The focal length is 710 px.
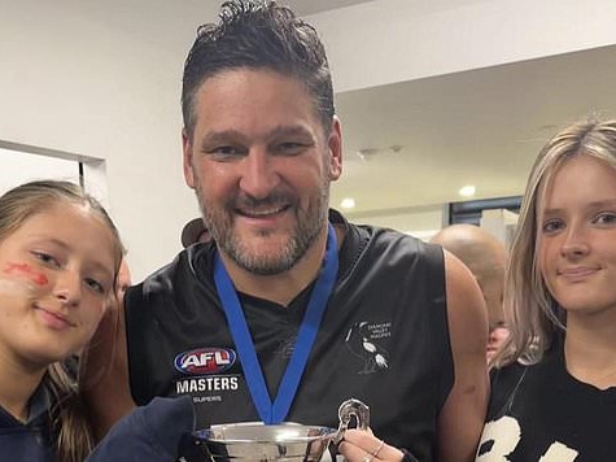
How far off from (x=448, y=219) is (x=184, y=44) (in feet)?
22.1

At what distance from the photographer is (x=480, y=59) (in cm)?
395

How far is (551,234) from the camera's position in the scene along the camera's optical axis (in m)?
1.24

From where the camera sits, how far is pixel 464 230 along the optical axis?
2651 mm

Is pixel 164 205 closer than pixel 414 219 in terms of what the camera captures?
Yes

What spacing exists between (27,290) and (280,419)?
17.9 inches

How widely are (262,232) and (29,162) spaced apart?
11.3 feet

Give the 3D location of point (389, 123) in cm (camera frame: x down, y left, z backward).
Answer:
(-81, -62, -540)

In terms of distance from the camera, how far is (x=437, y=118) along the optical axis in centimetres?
528

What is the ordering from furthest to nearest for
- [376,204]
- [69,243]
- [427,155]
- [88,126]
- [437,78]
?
1. [376,204]
2. [427,155]
3. [437,78]
4. [88,126]
5. [69,243]

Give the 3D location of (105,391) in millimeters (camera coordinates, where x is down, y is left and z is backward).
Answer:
(293, 369, -1294)

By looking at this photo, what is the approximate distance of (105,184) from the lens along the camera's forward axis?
11.8 ft

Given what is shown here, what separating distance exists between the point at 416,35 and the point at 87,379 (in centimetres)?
334

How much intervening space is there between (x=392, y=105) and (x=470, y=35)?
0.96 meters

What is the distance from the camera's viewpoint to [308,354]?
1216mm

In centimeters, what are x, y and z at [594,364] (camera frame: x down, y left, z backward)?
(23, -49, -122)

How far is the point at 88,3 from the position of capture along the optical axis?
3.53 metres

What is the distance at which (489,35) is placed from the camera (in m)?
3.93

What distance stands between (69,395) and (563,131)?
3.31ft

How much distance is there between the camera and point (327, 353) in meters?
1.23

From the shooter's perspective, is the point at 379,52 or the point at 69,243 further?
the point at 379,52

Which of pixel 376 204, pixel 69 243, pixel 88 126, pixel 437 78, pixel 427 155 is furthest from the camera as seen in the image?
pixel 376 204

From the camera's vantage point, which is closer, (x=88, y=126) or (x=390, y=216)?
(x=88, y=126)
